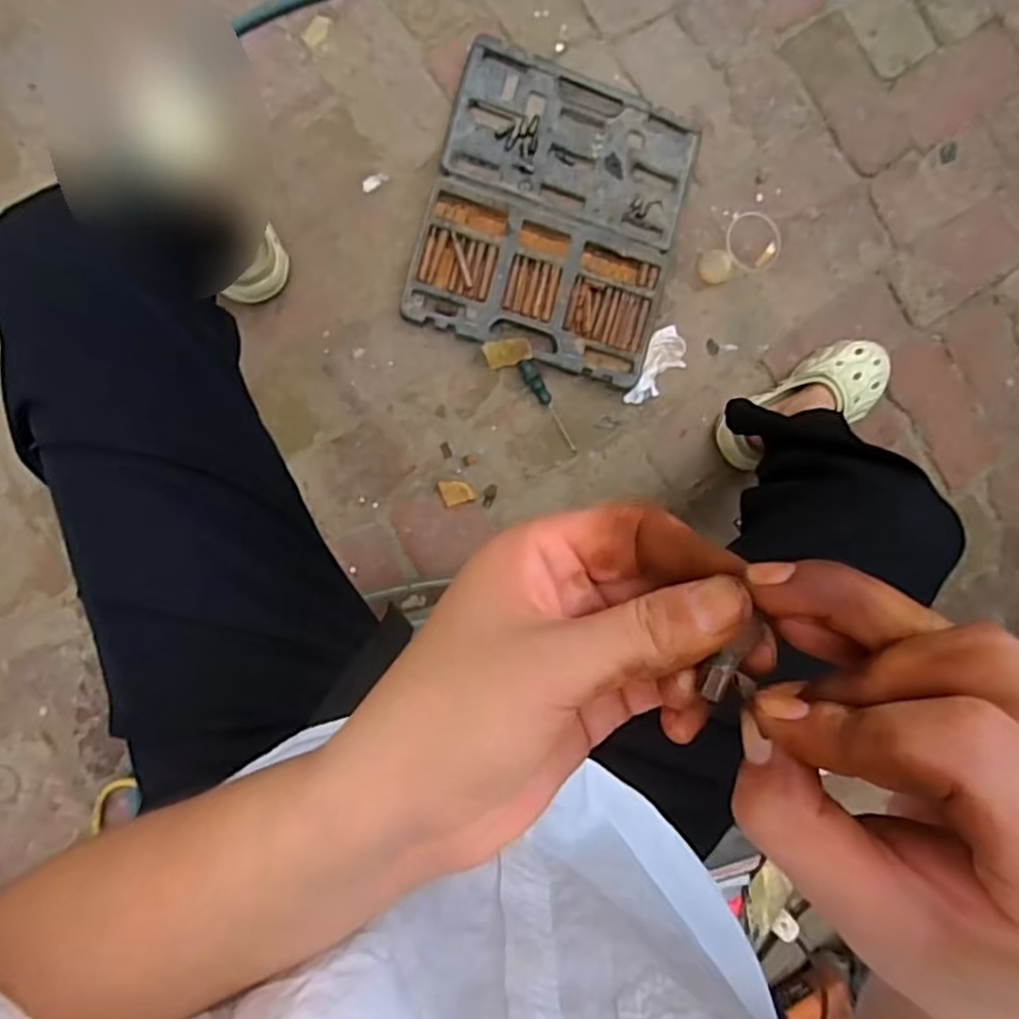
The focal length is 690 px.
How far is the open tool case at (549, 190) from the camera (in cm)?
93.2
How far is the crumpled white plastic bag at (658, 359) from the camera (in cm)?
99.1
